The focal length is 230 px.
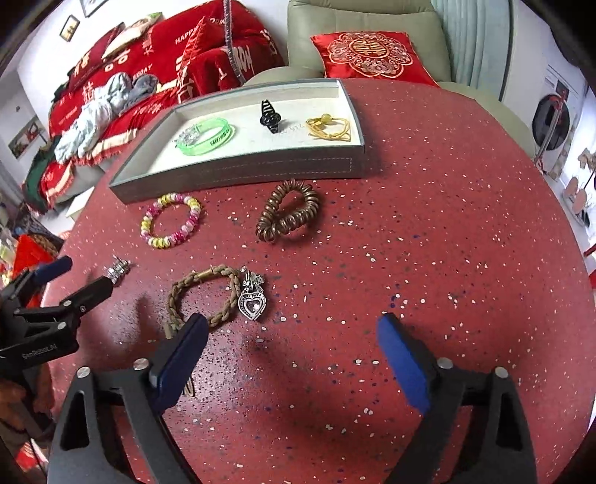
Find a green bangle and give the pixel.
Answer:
(207, 136)

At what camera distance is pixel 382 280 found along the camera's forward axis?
14.4 cm

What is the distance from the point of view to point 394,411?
0.10 m

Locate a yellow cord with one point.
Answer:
(330, 127)

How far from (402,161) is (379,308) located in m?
0.16

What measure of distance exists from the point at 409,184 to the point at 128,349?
0.28 m

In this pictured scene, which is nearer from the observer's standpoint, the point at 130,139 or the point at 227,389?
the point at 227,389

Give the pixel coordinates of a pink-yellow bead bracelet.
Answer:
[170,220]

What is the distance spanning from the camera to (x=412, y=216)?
0.17 meters

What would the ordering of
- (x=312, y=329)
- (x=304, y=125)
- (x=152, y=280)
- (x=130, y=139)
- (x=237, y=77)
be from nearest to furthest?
(x=312, y=329)
(x=152, y=280)
(x=304, y=125)
(x=237, y=77)
(x=130, y=139)

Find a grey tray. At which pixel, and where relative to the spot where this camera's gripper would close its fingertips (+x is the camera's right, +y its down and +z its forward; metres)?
(238, 169), offset (-0.048, -0.112, 0.063)

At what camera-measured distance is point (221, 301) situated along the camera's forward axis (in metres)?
0.15

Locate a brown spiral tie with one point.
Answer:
(288, 216)

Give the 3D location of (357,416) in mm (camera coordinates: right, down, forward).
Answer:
(38, 93, 104)

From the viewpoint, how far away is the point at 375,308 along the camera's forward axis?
0.14 metres

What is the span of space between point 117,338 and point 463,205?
330 mm

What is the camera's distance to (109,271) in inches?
6.82

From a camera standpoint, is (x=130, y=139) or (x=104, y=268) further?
(x=130, y=139)

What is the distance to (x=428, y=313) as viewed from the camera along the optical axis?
0.418 feet

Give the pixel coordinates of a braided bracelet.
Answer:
[203, 294]

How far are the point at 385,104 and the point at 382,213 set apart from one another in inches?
9.29

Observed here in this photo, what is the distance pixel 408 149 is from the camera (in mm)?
212

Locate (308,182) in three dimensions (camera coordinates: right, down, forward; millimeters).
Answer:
(15, -65, 200)
